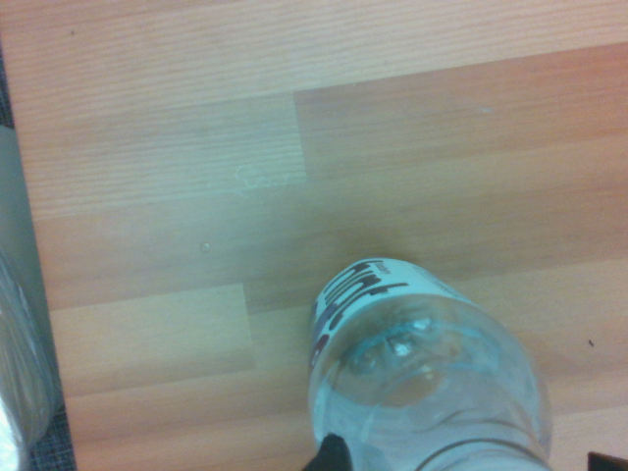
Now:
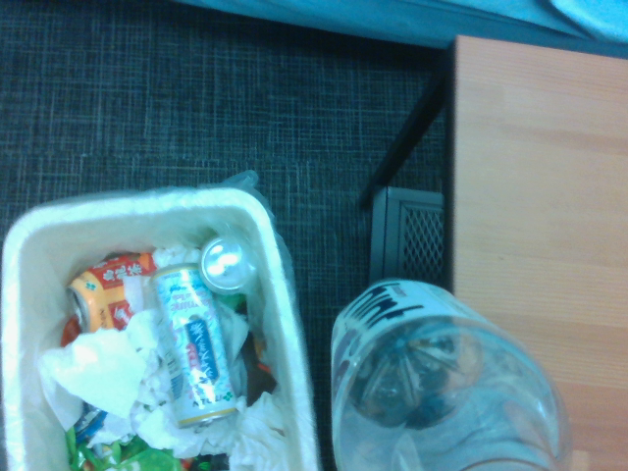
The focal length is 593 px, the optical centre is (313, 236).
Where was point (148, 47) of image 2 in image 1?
out of view
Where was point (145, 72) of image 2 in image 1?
out of view
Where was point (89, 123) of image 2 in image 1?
out of view
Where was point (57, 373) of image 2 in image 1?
out of view
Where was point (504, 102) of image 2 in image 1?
out of view
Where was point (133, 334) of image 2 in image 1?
out of view
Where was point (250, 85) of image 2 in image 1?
out of view
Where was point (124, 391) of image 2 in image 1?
out of view
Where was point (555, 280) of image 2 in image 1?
[204, 68]
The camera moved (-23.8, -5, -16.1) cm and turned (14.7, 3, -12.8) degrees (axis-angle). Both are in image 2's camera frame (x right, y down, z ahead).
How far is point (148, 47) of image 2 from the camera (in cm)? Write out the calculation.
Match in image 1: out of view, so can't triangulate
Estimated depth ~ 91.0 cm
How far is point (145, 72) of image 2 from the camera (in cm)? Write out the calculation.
Match in image 1: out of view, so can't triangulate
Estimated depth ~ 90.1 cm
